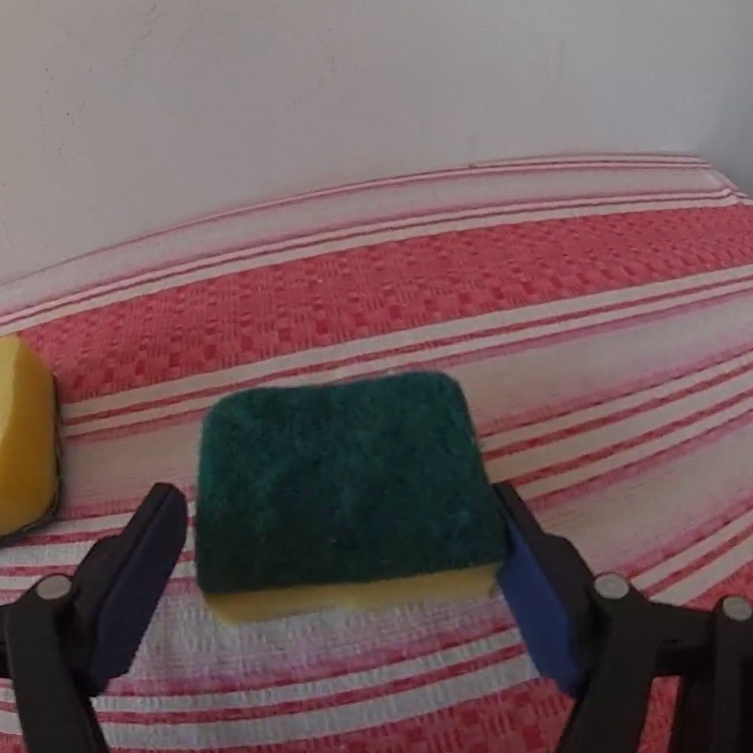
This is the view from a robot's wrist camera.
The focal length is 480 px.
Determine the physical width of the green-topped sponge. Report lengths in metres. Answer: About 0.064 metres.
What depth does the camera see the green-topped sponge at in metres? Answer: About 0.100 metres.
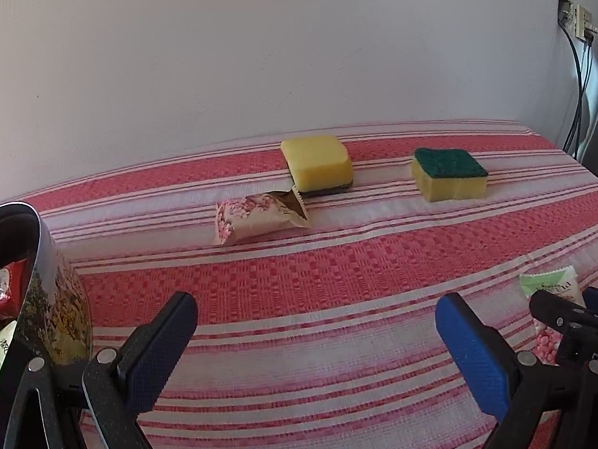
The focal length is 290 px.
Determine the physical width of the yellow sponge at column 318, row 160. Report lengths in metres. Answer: About 0.053 metres.
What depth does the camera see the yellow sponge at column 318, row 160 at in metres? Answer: About 0.250 metres.
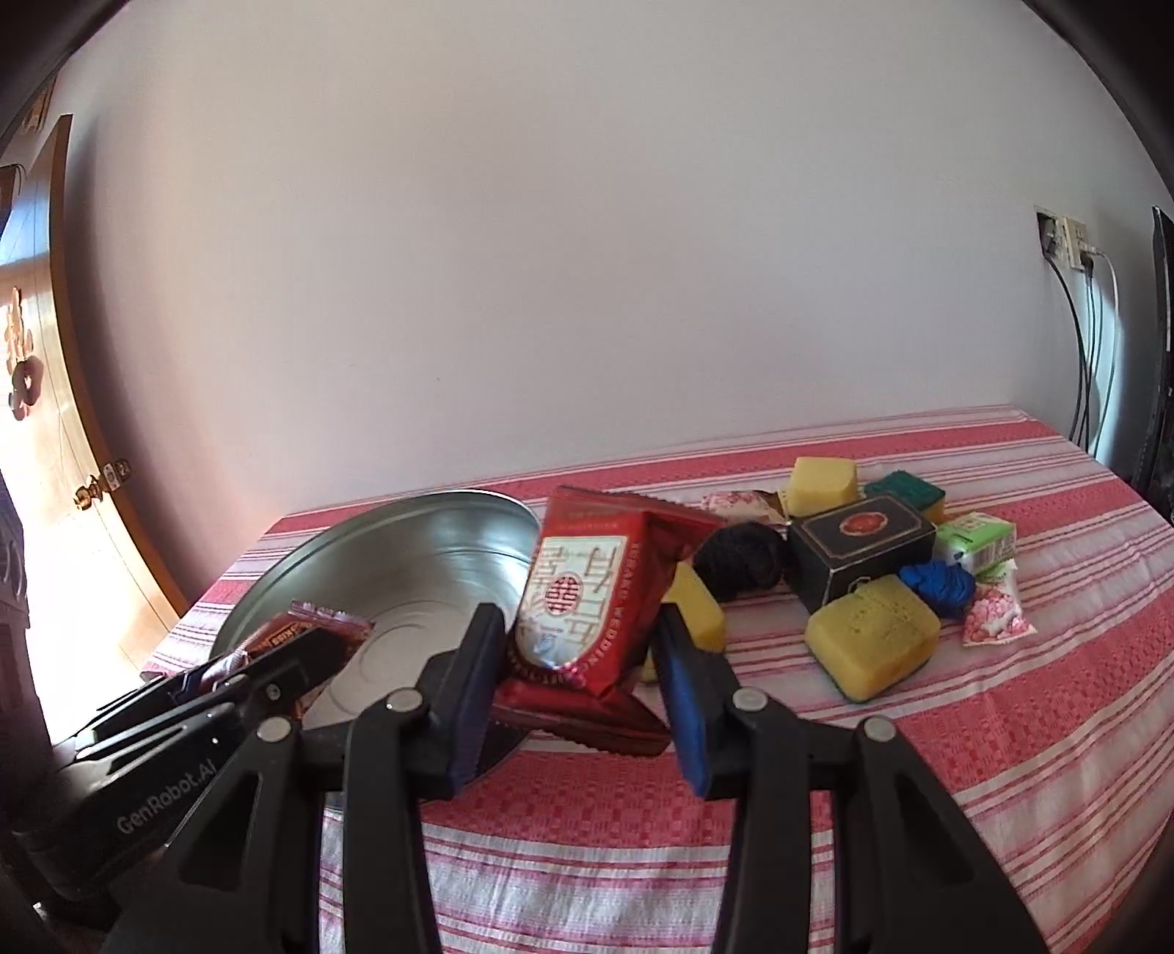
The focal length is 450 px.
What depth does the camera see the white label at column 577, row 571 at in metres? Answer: About 0.108 metres.
